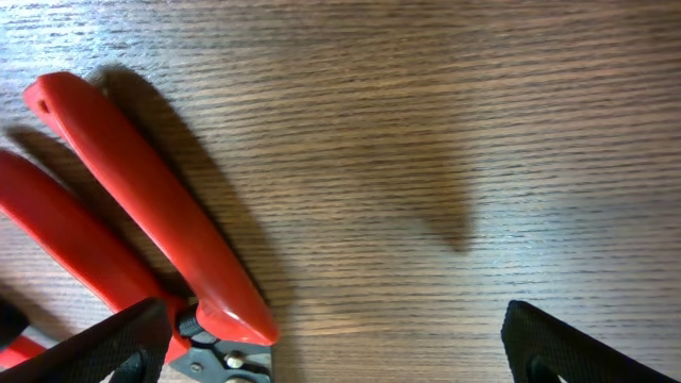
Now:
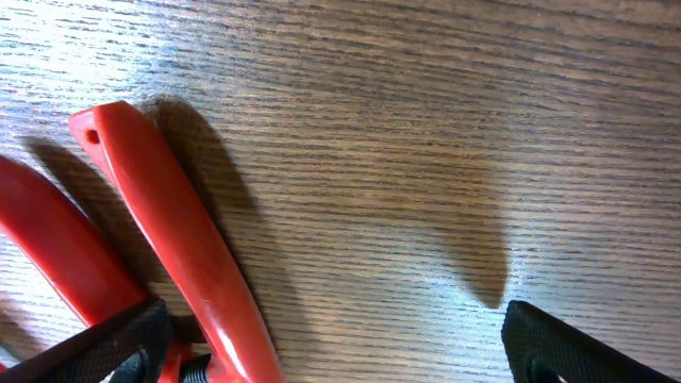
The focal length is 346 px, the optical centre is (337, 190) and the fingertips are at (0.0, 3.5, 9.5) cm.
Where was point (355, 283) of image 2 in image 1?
[317, 226]
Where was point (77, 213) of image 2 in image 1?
[55, 184]
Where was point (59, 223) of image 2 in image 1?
[40, 195]
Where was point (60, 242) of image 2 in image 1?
[42, 207]
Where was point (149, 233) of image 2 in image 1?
[123, 201]
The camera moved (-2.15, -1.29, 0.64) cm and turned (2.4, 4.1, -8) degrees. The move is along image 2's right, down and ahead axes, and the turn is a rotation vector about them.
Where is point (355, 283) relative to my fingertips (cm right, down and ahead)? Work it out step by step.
In image 1: (317, 226)
Lens distortion: small
Without the rotation = (317, 226) rotated by (-2.4, -4.1, 8) degrees = (286, 236)
Shift in x = 286 − 355 = -69 px
Pixels from centre = 286 − 337 = -51 px
Depth = (focal length × move right − pixels from centre × move ahead) / shift = (346 × (-2.15) − (-51) × 0.64) / (-69) = (-743.9 − (-32.64)) / (-69) = -711.26 / (-69) = 10.3 cm
Right of the camera = (x − centre x) × depth / focal length = (355 − 337) × 10.3 / 346 = 0.5 cm
Down from the camera = (y − centre y) × depth / focal length = (283 − 190) × 10.3 / 346 = 2.8 cm
Offset = (right, down, depth) − fingertips = (0.5, 2.8, 10.3) − (0.0, 3.5, 9.5) = (0.5, -0.7, 0.8) cm
Would the fingertips close on that exact spot? maybe
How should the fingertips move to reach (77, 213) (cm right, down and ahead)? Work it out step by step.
In image 1: (55, 184)
Lens distortion: small
Without the rotation = (55, 184) rotated by (-2.4, -4.1, 8) degrees = (15, 155)
Shift in x = 15 − 77 = -62 px
Pixels from centre = 15 − 337 = -322 px
Depth = (focal length × move right − pixels from centre × move ahead) / shift = (346 × (-2.15) − (-322) × 0.64) / (-62) = (-743.9 − (-206.08)) / (-62) = -537.82 / (-62) = 8.7 cm
Right of the camera = (x − centre x) × depth / focal length = (77 − 337) × 8.7 / 346 = -6.5 cm
Down from the camera = (y − centre y) × depth / focal length = (213 − 190) × 8.7 / 346 = 0.6 cm
Offset = (right, down, depth) − fingertips = (-6.5, 0.6, 8.7) − (0.0, 3.5, 9.5) = (-6.5, -2.9, -0.8) cm
Would the fingertips close on that exact spot? no
